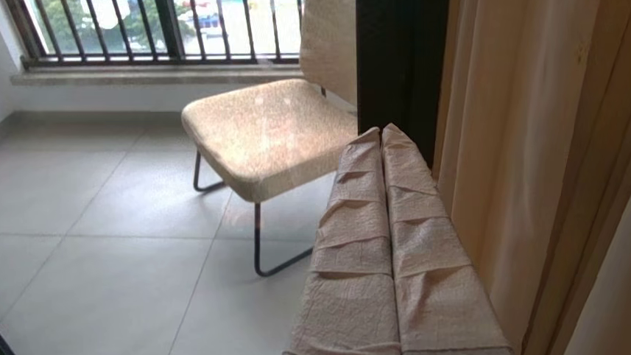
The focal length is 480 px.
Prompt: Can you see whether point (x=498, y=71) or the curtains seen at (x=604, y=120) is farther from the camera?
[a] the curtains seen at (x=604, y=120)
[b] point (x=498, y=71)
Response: b

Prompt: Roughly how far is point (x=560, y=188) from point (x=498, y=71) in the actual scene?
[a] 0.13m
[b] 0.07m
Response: a

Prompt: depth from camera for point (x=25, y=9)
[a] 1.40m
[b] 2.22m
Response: b

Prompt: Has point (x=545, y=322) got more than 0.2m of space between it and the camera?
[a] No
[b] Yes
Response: b

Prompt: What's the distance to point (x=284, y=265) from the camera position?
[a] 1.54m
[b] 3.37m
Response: a

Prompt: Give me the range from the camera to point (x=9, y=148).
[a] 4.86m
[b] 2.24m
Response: b

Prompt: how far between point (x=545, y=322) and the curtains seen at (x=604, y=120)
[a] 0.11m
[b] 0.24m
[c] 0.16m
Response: b

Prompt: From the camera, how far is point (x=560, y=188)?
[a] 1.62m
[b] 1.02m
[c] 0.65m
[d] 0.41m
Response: d

